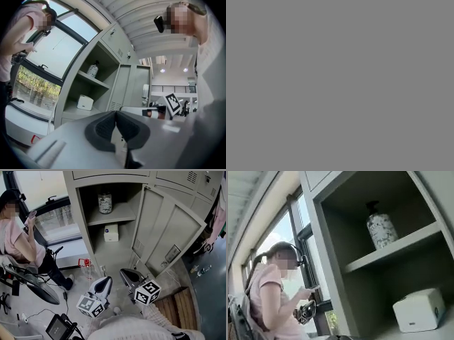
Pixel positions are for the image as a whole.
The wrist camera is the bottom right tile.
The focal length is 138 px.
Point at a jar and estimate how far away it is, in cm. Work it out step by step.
Position in the image: (382, 230)
Edges: (367, 228), (390, 218)
Size in pixels = sqrt((390 - 367)^2 + (228 - 218)^2) = 25 px
Real size ≈ 6.9 cm
Distance = focal length * real size / size in pixels = 138 * 6.9 / 25 = 38.1 cm
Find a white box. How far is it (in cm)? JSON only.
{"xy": [418, 310], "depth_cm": 27.1}
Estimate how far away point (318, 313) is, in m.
1.421
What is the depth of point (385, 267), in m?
0.646
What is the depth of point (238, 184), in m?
1.540
